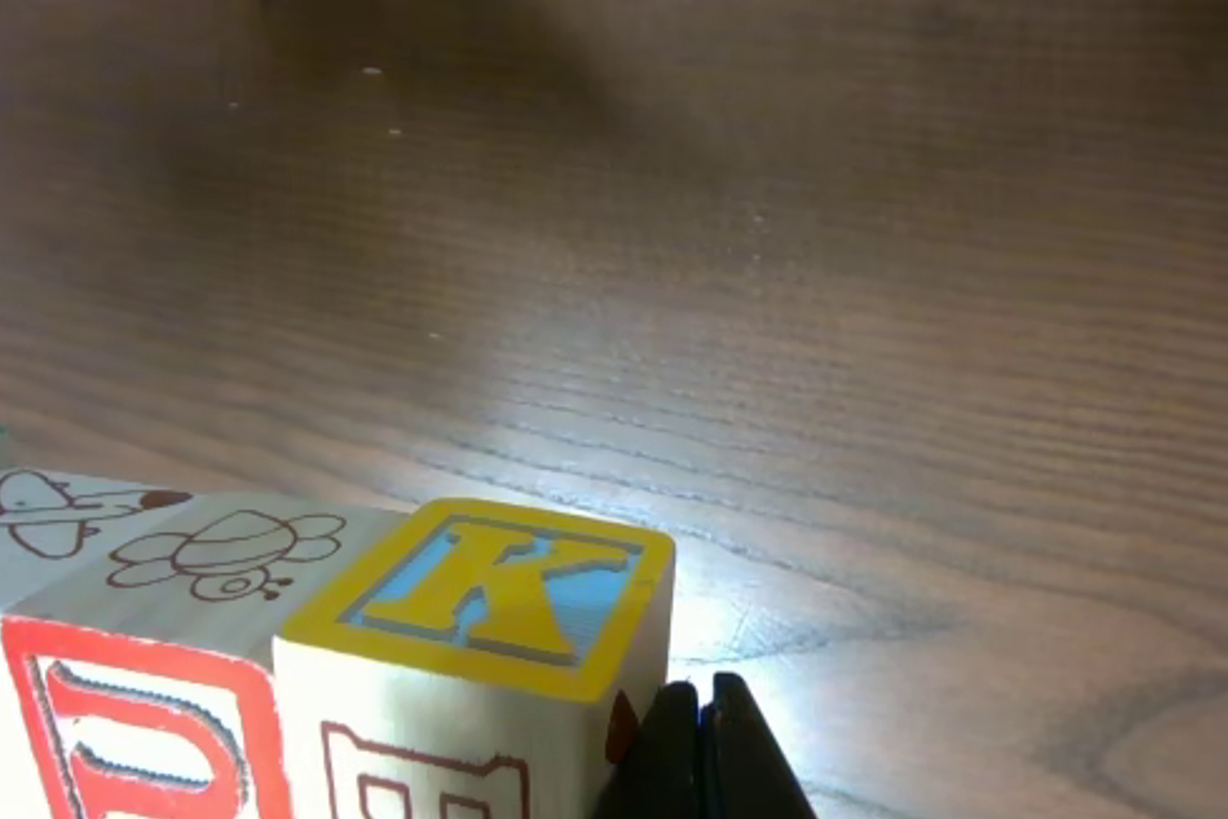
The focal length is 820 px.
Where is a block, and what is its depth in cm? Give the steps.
Position in the image: (470, 664)
Edge pixels: (280, 700), (649, 700)
Size in pixels = 649 - 280 = 369 px
Real size ≈ 3.7 cm
Distance from the camera = focal length · real size / size in pixels = 820 · 3.7 / 369 = 8.2 cm
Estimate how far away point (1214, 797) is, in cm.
23.1
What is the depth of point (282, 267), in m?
0.245
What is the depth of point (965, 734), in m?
0.238
